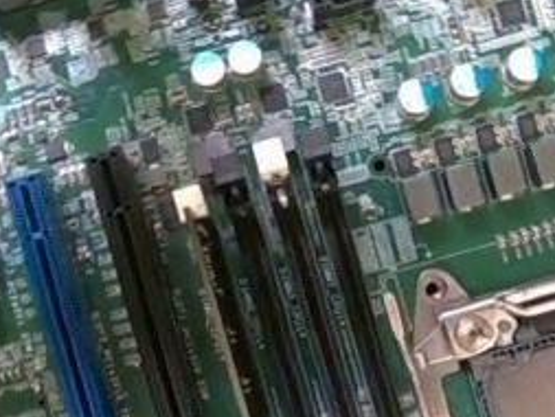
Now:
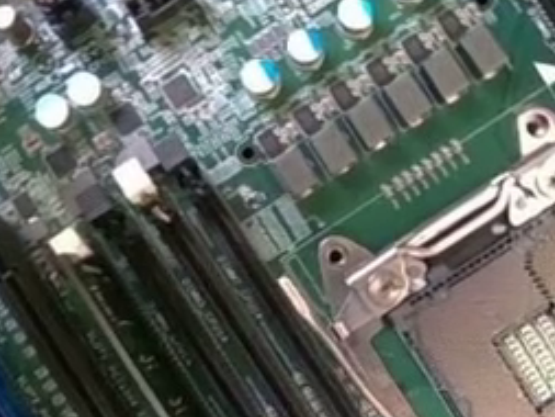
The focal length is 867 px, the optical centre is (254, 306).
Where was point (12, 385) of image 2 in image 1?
[85, 317]
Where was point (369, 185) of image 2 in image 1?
[486, 231]
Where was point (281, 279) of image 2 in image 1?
[375, 295]
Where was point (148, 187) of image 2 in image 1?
[281, 169]
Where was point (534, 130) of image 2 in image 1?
out of view
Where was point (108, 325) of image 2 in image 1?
[209, 288]
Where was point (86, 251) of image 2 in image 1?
[204, 211]
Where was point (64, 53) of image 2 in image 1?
[233, 18]
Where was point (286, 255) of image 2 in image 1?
[386, 273]
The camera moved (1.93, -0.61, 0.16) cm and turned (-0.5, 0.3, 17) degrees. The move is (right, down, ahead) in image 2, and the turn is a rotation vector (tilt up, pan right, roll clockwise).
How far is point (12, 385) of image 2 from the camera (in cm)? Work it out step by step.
In image 1: (85, 317)
Lens distortion: small
Without the rotation = (85, 317) rotated by (0.5, -0.3, -17) degrees = (90, 359)
Shift in x = 90 − 12 = 78 px
Pixels from centre = 90 − 254 = -164 px
Depth = (focal length × move right − pixels from centre × move ahead) ÷ shift = (867 × 1.93 − (-164) × 0.16) ÷ 78 = (1673.31 − (-26.24)) ÷ 78 = 1699.55 ÷ 78 = 21.8 cm
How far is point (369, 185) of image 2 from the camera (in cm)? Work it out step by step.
In image 1: (486, 231)
Lens distortion: small
Without the rotation = (486, 231) rotated by (0.5, -0.3, -17) degrees = (448, 160)
Shift in x = 448 − 369 = 79 px
Pixels from centre = 448 − 254 = 194 px
Depth = (focal length × move right − pixels from centre × move ahead) ÷ shift = (867 × 1.93 − 194 × 0.16) ÷ 79 = (1673.31 − 31.04) ÷ 79 = 1642.27 ÷ 79 = 20.8 cm
